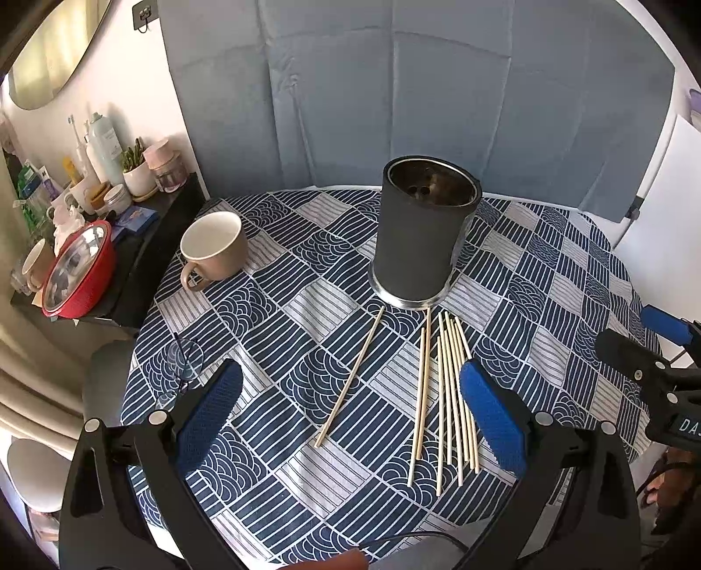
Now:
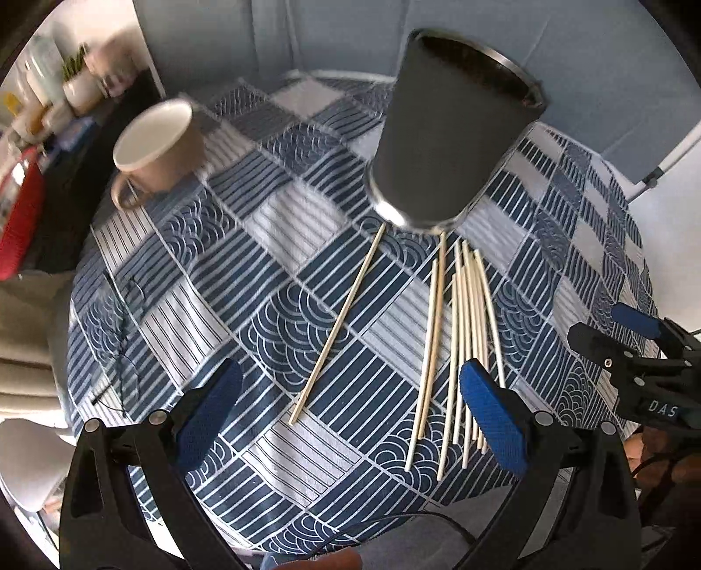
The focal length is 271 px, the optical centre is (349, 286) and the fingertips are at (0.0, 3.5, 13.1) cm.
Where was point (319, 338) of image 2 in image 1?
[338, 386]
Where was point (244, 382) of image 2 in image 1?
[281, 416]
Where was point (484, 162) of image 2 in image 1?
[443, 256]
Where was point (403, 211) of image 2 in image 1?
[397, 295]
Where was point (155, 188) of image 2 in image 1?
[213, 277]
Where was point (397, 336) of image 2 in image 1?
[396, 382]
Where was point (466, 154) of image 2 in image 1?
[428, 250]
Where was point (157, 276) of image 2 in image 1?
[216, 340]
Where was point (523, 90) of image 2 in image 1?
[469, 188]
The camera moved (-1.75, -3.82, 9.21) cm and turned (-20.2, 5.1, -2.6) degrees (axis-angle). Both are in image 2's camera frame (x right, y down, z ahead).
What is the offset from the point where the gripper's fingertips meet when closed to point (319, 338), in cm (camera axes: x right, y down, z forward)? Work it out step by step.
In image 1: (338, 386)
Lens distortion: too large to triangulate
Depth ≈ 21.8 cm
Right of the camera = (x − centre x) × depth / focal length = (319 − 349) × 21.8 / 271 = -2.4 cm
Down from the camera = (y − centre y) × depth / focal length = (338 − 286) × 21.8 / 271 = 4.2 cm
Offset = (right, down, depth) − fingertips = (-2.4, 4.2, 21.8) − (0.0, 3.5, 13.1) = (-2.4, 0.7, 8.7) cm
Would closing now pinch that exact spot? no
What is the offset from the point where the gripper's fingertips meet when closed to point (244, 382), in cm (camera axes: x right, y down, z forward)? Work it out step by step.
In image 1: (281, 416)
Lens distortion: too large to triangulate
Depth ≈ 20.0 cm
Right of the camera ≈ -8.6 cm
Down from the camera ≈ 7.9 cm
Offset = (right, down, depth) − fingertips = (-8.6, 7.9, 20.0) − (0.0, 3.5, 13.1) = (-8.6, 4.4, 6.9) cm
Would closing now pinch that exact spot? no
